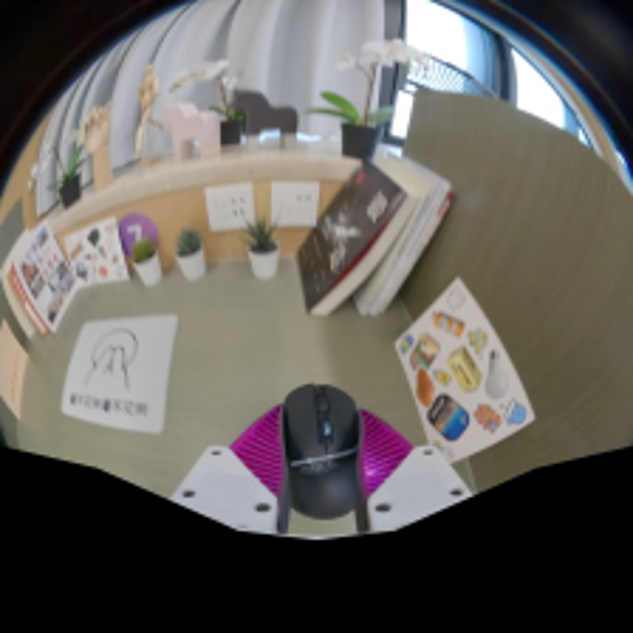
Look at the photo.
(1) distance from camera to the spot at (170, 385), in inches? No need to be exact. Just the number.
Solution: 11
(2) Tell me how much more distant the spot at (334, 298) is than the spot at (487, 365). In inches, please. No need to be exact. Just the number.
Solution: 6
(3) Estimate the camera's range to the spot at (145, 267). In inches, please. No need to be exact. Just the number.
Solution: 15
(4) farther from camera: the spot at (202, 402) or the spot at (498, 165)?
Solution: spot at (202, 402)
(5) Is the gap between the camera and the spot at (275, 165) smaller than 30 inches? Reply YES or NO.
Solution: YES.
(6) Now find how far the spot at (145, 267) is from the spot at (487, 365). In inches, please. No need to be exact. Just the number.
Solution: 22
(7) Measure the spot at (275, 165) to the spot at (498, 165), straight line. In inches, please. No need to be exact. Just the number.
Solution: 13
